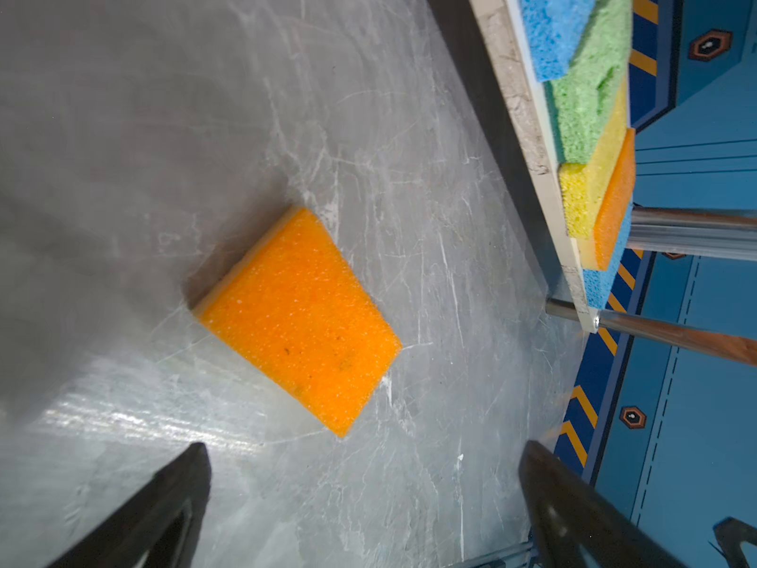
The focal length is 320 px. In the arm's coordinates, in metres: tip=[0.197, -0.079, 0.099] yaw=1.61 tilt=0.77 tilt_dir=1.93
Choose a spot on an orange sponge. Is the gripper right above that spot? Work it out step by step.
Orange sponge: at (291, 310)
Spot straight below the gripper: (255, 368)
Gap right in the picture: about 0.020 m
Gap up in the picture: about 0.021 m
Picture right, in the arm's axes = (cos(yaw), sin(yaw)) = (cos(1.61), sin(1.61)) = (-0.039, 0.999)
Picture up, in the arm's axes = (-sin(yaw), cos(yaw)) = (-0.999, -0.039)
Move = gap right * picture right + gap up * picture up = 0.020 * (-0.039, 0.999) + 0.021 * (-0.999, -0.039) = (-0.022, 0.019) m
Goal = tip + move = (0.197, -0.079) + (-0.022, 0.019) = (0.175, -0.060) m
Distance to move = sqrt((-0.022)^2 + 0.019^2) = 0.029 m
Lined up (within 0.02 m)? 0.029 >= 0.02, so no
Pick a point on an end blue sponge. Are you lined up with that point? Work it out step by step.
End blue sponge: at (553, 46)
Spot straight below the gripper: (255, 368)
Gap right in the picture: about 0.154 m
Gap up in the picture: about 0.145 m
Picture right, in the arm's axes = (cos(yaw), sin(yaw)) = (cos(1.61), sin(1.61)) = (-0.039, 0.999)
Picture up, in the arm's axes = (-sin(yaw), cos(yaw)) = (-0.999, -0.039)
Move = gap right * picture right + gap up * picture up = 0.154 * (-0.039, 0.999) + 0.145 * (-0.999, -0.039) = (-0.151, 0.148) m
Goal = tip + move = (0.197, -0.079) + (-0.151, 0.148) = (0.046, 0.069) m
Distance to move = sqrt((-0.151)^2 + 0.148^2) = 0.211 m
Lined up (within 0.02 m)? 0.211 >= 0.02, so no
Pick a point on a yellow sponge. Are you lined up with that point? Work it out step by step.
Yellow sponge: at (584, 178)
Spot straight below the gripper: (255, 368)
Gap right in the picture: about 0.225 m
Gap up in the picture: about 0.082 m
Picture right, in the arm's axes = (cos(yaw), sin(yaw)) = (cos(1.61), sin(1.61)) = (-0.039, 0.999)
Picture up, in the arm's axes = (-sin(yaw), cos(yaw)) = (-0.999, -0.039)
Move = gap right * picture right + gap up * picture up = 0.225 * (-0.039, 0.999) + 0.082 * (-0.999, -0.039) = (-0.091, 0.222) m
Goal = tip + move = (0.197, -0.079) + (-0.091, 0.222) = (0.106, 0.143) m
Distance to move = sqrt((-0.091)^2 + 0.222^2) = 0.240 m
Lined up (within 0.02 m)? 0.240 >= 0.02, so no
